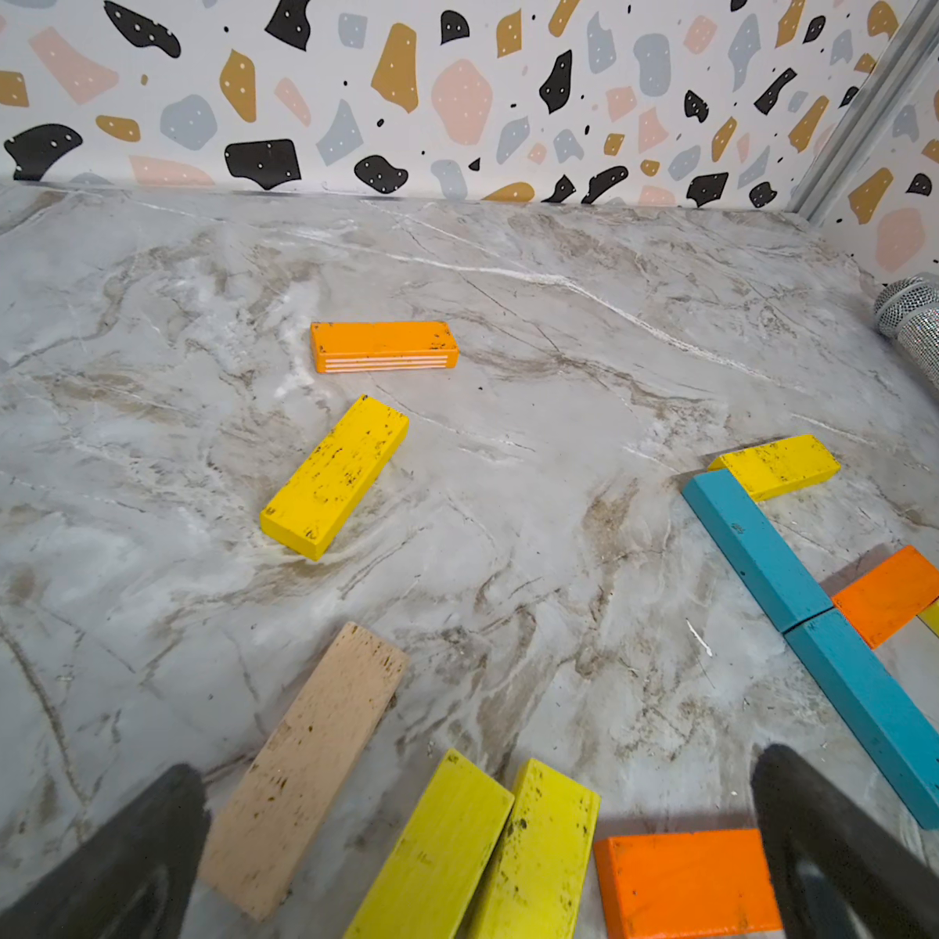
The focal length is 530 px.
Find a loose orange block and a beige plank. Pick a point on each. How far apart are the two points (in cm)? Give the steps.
Loose orange block: pixel (685, 883), depth ≈ 18.6 cm
Beige plank: pixel (307, 773), depth ≈ 17.9 cm
Difference across the image ≈ 13.7 cm
Depth difference = 18.6 - 17.9 = 0.7 cm
Straight-line distance = √(difference across the image² + depth difference²) = √(13.7² + 0.7²) = 13.7 cm
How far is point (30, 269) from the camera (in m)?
0.304
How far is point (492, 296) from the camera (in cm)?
39.1
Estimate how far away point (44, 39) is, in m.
0.331
